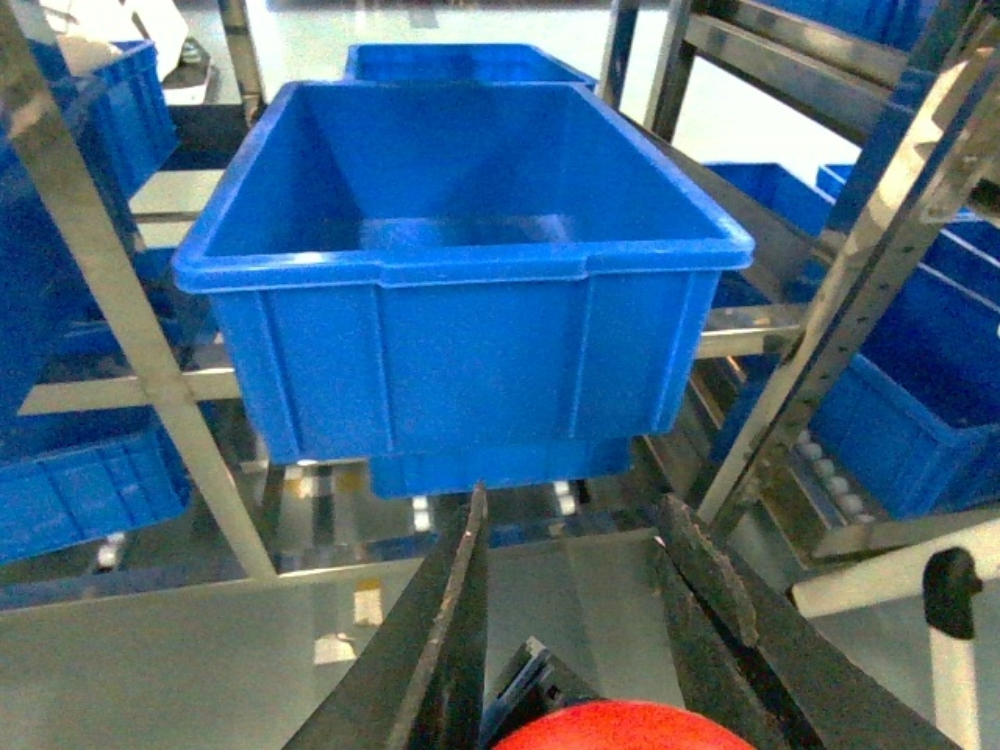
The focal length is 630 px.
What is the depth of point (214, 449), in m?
0.629
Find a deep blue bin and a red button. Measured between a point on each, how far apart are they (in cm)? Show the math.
Deep blue bin: at (469, 296), depth ≈ 38.4 cm
Red button: at (616, 728), depth ≈ 6.3 cm
Offset in the image plane ≈ 9.8 cm
Depth offset = 38.4 − 6.3 = 32.1 cm
Straight-line distance = √(offset in the image plane² + depth offset²) = √(9.8² + 32.1²) = 33.6 cm
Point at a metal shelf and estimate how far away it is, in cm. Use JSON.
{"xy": [124, 313], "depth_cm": 48.7}
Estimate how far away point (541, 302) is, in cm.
39.6
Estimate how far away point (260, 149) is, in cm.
50.7
